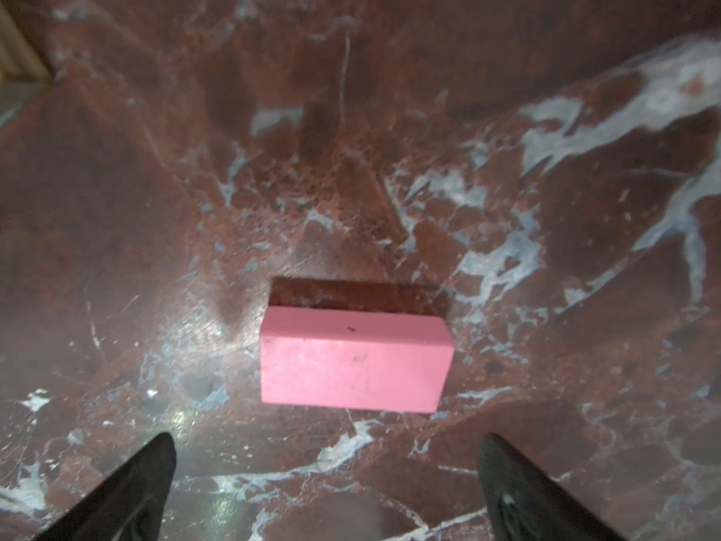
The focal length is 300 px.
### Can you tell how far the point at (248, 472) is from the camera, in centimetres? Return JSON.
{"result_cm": 14.1}

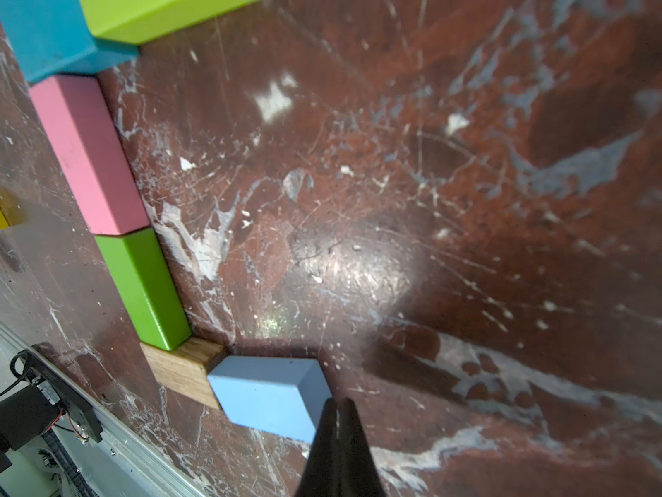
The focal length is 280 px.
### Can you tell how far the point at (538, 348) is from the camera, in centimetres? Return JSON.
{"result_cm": 7.2}

